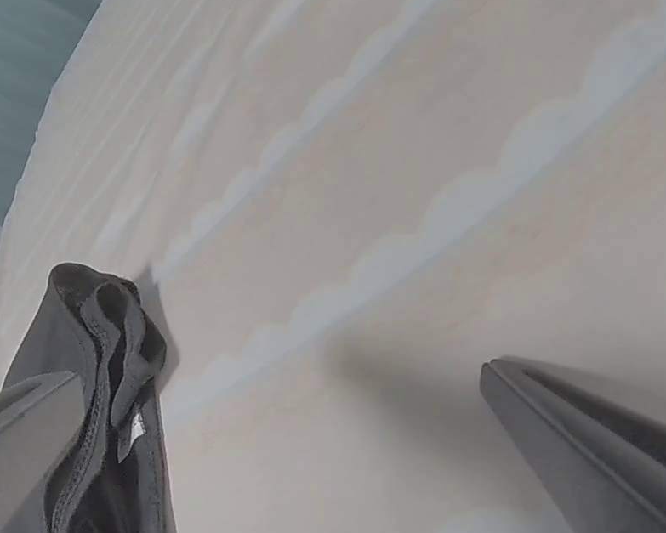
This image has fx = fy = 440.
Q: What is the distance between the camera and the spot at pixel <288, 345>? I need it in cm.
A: 15
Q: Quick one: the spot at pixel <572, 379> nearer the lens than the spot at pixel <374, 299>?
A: yes
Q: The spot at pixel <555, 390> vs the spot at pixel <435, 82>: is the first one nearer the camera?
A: yes
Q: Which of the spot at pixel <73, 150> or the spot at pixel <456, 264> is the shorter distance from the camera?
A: spot at pixel <456, 264>
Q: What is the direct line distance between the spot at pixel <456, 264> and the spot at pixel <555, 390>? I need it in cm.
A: 4
